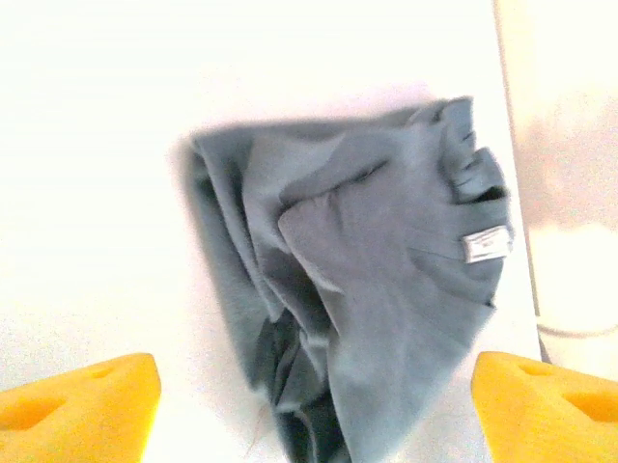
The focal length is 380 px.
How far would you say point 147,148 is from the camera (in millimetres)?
152

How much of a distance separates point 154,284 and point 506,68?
0.502 metres

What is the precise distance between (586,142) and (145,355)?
0.531 metres

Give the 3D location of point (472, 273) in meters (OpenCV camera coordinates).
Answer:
(0.094, 0.024, 0.217)

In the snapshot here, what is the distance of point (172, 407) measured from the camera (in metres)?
0.157

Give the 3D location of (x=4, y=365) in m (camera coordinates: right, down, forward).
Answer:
(-0.097, 0.043, 0.119)

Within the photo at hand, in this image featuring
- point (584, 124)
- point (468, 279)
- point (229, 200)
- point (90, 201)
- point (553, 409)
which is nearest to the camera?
point (553, 409)

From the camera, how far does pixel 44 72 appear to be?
0.129 metres

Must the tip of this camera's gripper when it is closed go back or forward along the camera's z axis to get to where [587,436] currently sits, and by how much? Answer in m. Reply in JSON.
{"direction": "back", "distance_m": 0.036}

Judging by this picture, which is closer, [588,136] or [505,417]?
[505,417]

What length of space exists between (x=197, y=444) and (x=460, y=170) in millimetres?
192

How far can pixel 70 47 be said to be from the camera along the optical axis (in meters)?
0.134

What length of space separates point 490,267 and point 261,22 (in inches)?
7.27

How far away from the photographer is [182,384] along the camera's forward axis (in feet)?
0.524

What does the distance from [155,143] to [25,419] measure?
11.0cm

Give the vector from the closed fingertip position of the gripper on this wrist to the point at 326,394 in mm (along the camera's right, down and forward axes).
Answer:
(7, 43, 88)

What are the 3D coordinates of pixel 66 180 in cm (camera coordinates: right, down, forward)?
(-8.6, -1.8, 13.2)

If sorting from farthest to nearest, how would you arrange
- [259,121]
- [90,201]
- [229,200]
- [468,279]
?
1. [468,279]
2. [259,121]
3. [229,200]
4. [90,201]

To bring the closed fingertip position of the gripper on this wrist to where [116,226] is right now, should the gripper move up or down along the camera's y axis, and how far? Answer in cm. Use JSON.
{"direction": "up", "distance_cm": 3.7}

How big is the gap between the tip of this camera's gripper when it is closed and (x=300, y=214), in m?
0.084

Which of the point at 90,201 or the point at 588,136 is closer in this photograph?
the point at 90,201

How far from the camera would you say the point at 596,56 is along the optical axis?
417mm

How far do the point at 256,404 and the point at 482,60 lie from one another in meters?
0.390

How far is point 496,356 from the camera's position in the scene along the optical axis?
0.085 m

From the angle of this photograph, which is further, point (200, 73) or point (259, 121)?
point (259, 121)

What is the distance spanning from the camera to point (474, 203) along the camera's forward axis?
22.1cm

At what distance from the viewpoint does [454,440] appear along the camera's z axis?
33.0cm
